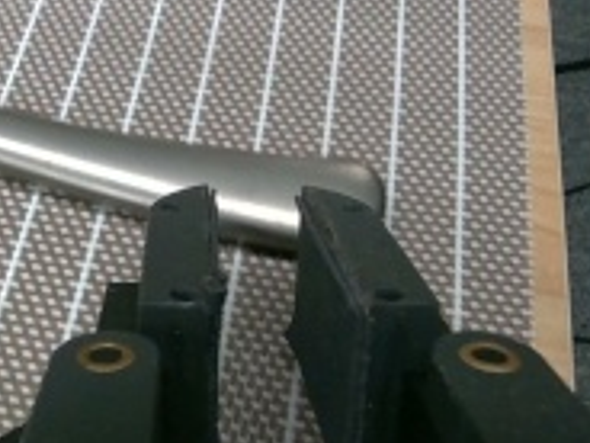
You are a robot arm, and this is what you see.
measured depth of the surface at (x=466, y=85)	0.15 m.
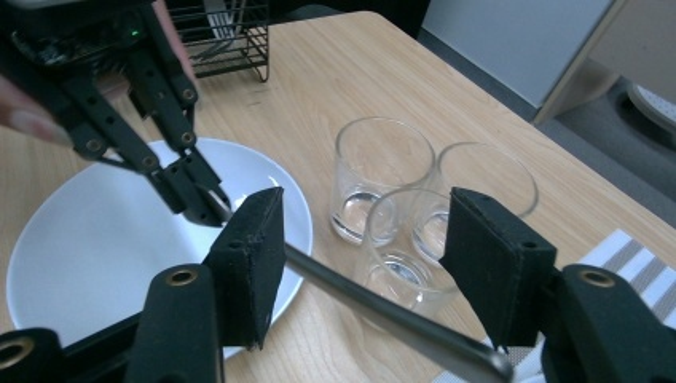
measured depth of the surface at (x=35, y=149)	0.32 m.
